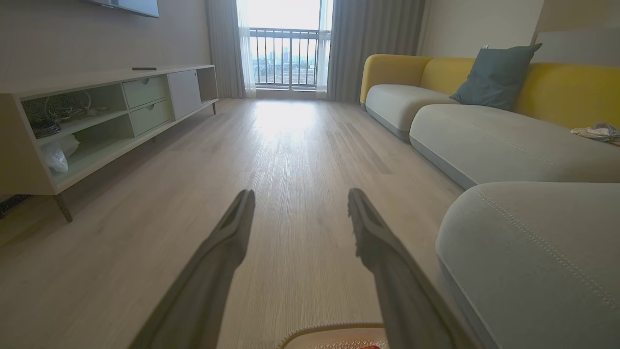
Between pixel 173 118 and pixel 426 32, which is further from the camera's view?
pixel 426 32

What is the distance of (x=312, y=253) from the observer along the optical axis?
811 mm

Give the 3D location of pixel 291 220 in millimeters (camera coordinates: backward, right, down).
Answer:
(-968, -68, 212)

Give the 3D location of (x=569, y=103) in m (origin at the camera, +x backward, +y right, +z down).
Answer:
(-1.140, 1.344, -0.331)

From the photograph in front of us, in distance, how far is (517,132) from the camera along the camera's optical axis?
0.98 meters

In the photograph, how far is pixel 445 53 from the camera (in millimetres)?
2754

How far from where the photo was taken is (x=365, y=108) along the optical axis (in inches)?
113.88

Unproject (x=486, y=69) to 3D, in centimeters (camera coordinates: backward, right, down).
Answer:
(-159.0, 122.8, -68.5)

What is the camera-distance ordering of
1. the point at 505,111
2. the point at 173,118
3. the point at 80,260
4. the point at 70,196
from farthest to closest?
1. the point at 173,118
2. the point at 505,111
3. the point at 70,196
4. the point at 80,260

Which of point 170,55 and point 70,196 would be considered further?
point 170,55

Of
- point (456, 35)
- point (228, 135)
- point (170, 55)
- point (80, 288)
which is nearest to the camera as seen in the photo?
point (80, 288)

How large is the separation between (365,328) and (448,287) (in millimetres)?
396

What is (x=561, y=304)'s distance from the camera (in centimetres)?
34.8

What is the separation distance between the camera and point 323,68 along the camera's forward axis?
3.54m

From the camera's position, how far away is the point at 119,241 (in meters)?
0.83

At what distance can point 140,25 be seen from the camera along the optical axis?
1759mm

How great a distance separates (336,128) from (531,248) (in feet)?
6.11

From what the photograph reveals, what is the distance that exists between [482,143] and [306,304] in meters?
1.01

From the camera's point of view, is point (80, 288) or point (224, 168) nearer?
point (80, 288)

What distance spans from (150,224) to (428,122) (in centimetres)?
158.4

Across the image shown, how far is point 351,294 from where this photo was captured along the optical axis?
676 mm

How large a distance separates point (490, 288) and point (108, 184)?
155.9cm

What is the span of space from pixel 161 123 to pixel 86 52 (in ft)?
1.79
